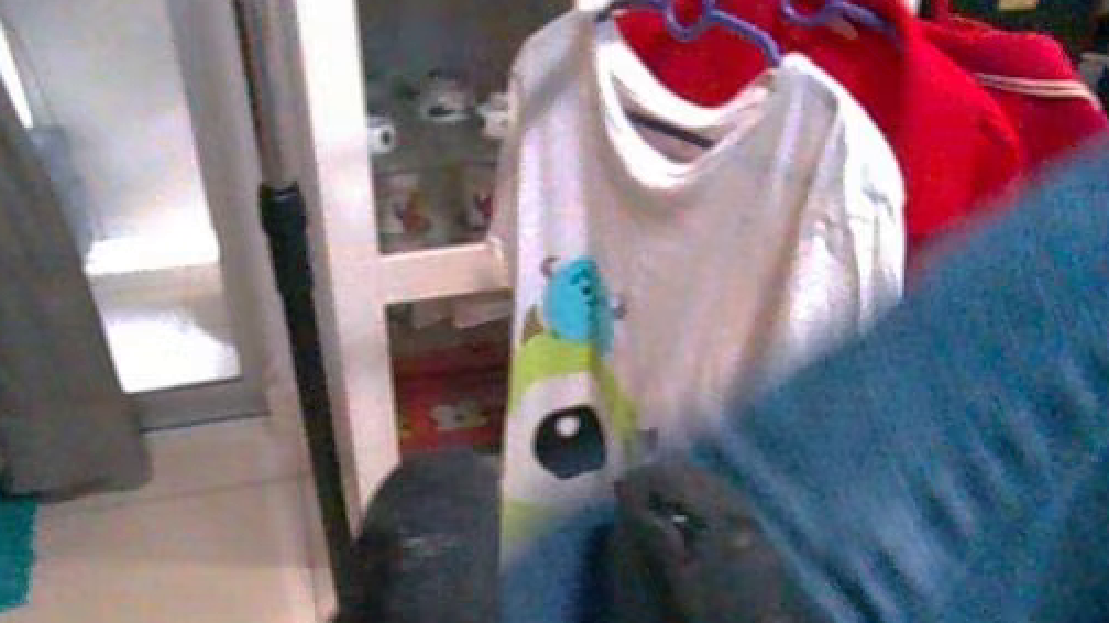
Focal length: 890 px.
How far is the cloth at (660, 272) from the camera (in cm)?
67.7
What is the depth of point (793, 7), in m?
0.609
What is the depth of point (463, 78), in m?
1.045
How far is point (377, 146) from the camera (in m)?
1.010
